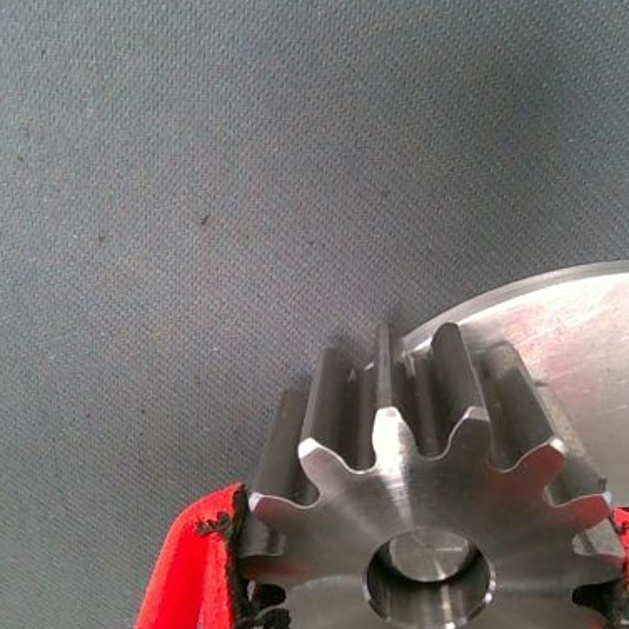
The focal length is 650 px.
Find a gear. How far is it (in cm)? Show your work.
Pixel: (429, 548)
Edges: (282, 588), (579, 448)
Apparent size = √((579 − 282)² + (588 − 448)²) = 328 px
Actual size ≈ 4.2 cm
Depth = focal length × actual size ÷ apparent size = 650 × 4.2 ÷ 328 = 8.3 cm
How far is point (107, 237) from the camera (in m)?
0.109
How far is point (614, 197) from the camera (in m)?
0.104
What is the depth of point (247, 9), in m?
0.096
